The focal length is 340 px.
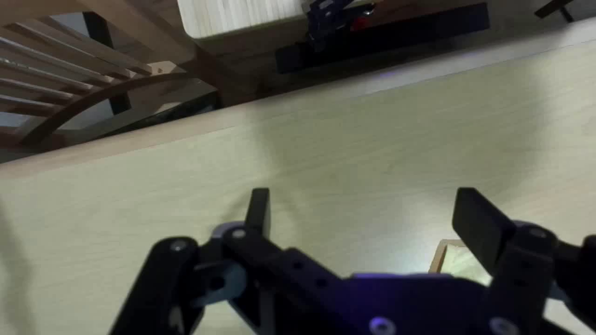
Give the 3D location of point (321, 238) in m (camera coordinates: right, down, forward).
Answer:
(0.028, 0.094, 0.462)

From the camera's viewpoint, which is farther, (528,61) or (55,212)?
(55,212)

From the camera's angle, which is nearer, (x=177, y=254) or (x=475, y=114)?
(x=177, y=254)

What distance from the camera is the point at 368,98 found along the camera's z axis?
435 mm

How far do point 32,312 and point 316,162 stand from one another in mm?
500

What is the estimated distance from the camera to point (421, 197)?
444mm

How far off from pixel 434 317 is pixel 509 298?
0.018m

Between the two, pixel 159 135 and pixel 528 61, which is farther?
pixel 159 135

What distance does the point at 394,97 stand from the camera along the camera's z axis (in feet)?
1.419

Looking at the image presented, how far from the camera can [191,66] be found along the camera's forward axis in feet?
1.963

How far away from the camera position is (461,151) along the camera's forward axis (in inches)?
17.04

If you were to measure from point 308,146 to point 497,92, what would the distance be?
0.243m

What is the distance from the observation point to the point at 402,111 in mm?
433

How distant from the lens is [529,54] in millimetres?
413

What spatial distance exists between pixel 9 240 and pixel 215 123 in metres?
0.370

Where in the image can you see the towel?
(463, 264)

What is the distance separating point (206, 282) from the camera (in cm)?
10.8

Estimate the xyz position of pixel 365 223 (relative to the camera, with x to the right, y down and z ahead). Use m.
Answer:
(0.087, 0.073, 0.454)
